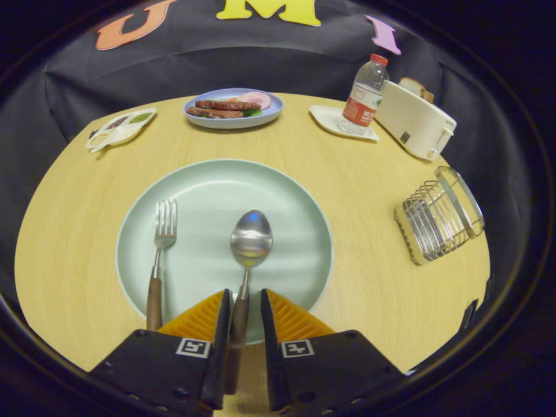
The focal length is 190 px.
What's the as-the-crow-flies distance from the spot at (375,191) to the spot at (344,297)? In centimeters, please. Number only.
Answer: 18.7
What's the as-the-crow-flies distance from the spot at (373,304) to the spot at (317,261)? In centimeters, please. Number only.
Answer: 9.8
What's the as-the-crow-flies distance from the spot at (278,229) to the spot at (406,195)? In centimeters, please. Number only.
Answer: 25.2
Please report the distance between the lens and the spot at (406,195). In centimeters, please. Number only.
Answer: 27.5
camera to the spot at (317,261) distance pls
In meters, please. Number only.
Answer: 0.170
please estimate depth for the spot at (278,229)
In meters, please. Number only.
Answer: 0.194
